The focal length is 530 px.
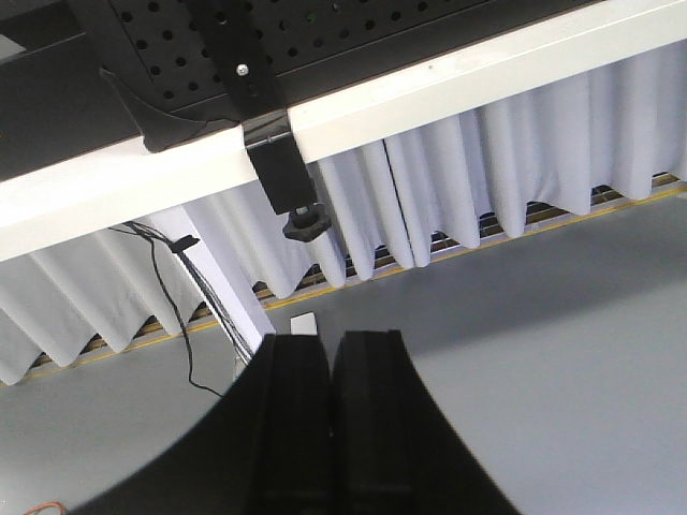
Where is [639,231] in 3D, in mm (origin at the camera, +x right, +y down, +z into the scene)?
(743, -10, 1283)

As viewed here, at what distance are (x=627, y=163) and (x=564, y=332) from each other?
0.453m

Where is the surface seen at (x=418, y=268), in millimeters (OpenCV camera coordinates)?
(231, 89, 1400)

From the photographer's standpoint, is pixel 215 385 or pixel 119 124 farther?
pixel 215 385

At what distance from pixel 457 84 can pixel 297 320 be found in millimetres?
1078

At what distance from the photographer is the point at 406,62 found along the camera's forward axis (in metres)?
0.353

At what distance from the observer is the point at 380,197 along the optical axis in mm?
1238

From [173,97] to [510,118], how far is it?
94.7 centimetres

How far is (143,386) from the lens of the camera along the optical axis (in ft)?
4.489

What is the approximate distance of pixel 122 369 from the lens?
143.3 centimetres

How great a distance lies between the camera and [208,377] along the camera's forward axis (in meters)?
1.329

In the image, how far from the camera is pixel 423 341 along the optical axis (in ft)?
4.017

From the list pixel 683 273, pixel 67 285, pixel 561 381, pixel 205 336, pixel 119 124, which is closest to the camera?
pixel 119 124

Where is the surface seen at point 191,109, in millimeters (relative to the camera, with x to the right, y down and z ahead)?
(-92, -83, 352)

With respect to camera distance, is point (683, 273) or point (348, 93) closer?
point (348, 93)

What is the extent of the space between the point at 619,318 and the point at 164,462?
123.7 cm

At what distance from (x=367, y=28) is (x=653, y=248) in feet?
3.819

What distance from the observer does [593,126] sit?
4.088 feet

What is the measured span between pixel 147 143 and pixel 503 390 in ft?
3.093

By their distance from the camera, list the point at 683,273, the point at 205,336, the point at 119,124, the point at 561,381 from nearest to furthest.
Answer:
the point at 119,124 < the point at 561,381 < the point at 683,273 < the point at 205,336

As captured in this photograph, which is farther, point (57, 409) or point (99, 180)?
point (57, 409)

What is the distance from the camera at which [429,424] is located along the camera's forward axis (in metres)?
0.085

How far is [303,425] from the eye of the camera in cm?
8.6
